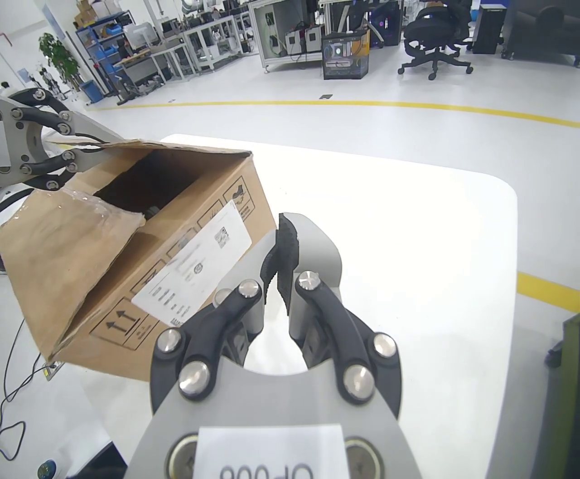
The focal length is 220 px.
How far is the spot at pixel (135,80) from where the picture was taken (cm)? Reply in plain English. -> The camera sees the spot at pixel (135,80) at a depth of 421.3 centimeters.
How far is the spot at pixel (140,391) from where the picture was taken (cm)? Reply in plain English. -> The camera sees the spot at pixel (140,391) at a depth of 26.6 centimeters.
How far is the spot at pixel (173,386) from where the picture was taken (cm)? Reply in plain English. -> The camera sees the spot at pixel (173,386) at a depth of 6.2 centimeters.
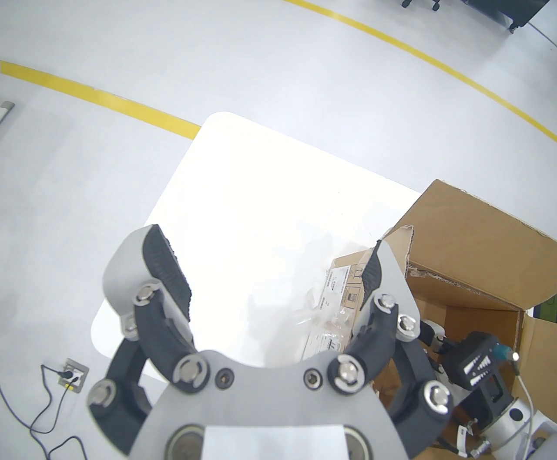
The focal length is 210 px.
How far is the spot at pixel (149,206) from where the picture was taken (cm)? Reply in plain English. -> The camera sees the spot at pixel (149,206) at a depth of 106.0 centimeters.
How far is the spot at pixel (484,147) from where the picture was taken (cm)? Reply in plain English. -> The camera sees the spot at pixel (484,147) at a depth of 142.6 centimeters.
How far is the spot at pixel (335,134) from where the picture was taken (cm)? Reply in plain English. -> The camera sees the spot at pixel (335,134) at a depth of 128.7 centimeters.
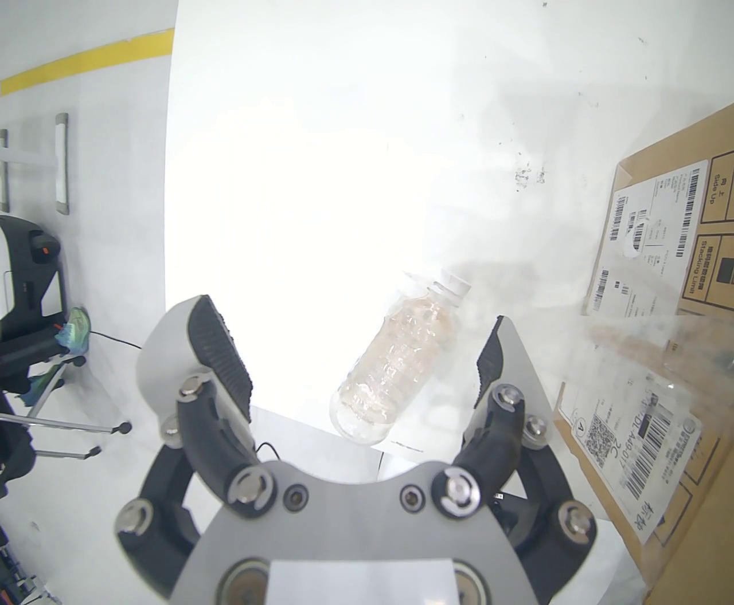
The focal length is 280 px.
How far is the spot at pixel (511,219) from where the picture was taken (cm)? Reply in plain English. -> The camera sees the spot at pixel (511,219) at a depth of 23.8 centimeters.
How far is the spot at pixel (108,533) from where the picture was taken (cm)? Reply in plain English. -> The camera sees the spot at pixel (108,533) at a depth of 167.7 centimeters.
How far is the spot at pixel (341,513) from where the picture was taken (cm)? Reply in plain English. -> The camera sees the spot at pixel (341,513) at a depth of 5.5 centimeters.
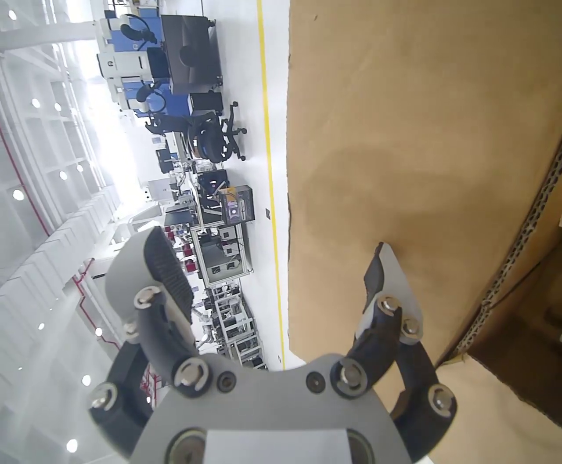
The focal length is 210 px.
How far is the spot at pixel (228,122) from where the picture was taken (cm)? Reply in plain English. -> The camera sees the spot at pixel (228,122) at a depth of 291.0 centimeters.
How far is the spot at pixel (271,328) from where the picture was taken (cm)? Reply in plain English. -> The camera sees the spot at pixel (271,328) at a depth of 355.2 centimeters.
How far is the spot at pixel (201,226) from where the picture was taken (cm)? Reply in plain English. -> The camera sees the spot at pixel (201,226) at a depth of 308.0 centimeters.
